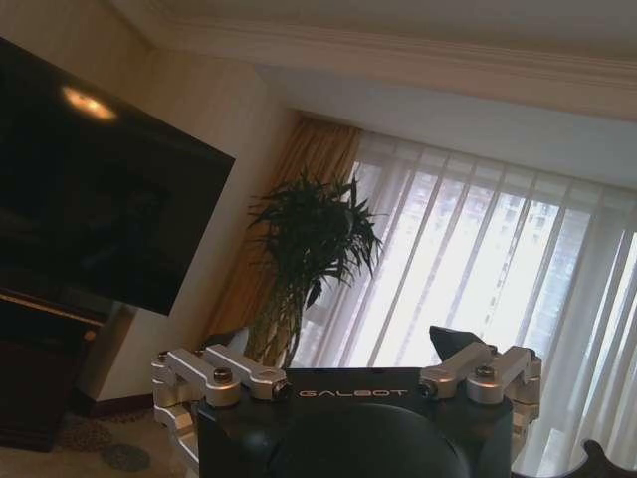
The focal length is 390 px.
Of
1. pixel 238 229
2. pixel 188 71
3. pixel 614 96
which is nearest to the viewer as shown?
pixel 614 96

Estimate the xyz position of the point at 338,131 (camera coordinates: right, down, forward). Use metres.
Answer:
(0.138, -0.810, 2.864)

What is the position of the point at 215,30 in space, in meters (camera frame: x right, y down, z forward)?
(-0.659, -1.341, 2.461)

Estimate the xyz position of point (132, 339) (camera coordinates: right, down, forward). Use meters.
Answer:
(-1.073, 0.551, 2.239)

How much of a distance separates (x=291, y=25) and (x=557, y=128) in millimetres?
1513

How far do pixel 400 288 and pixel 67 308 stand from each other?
1.86 metres

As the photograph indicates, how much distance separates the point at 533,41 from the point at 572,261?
1.30 metres

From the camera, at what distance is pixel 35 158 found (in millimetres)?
1664

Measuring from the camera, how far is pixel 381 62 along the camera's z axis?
79.20 inches

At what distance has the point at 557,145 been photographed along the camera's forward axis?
1.99 metres

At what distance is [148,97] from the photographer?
2.56 meters

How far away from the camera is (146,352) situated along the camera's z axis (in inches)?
92.43

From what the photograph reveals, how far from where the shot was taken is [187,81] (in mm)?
2473

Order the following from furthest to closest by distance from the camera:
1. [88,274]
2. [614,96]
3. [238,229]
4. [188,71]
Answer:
1. [238,229]
2. [188,71]
3. [88,274]
4. [614,96]

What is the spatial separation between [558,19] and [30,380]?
264.7 centimetres

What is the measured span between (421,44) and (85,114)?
1613 mm

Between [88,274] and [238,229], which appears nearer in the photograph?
[88,274]

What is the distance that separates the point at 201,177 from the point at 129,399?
1.42 m

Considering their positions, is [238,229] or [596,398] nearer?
[596,398]

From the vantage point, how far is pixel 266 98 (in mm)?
2601

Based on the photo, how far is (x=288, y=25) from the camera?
222.7 centimetres

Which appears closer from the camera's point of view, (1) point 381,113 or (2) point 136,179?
(2) point 136,179

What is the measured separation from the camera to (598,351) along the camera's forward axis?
2.17 metres
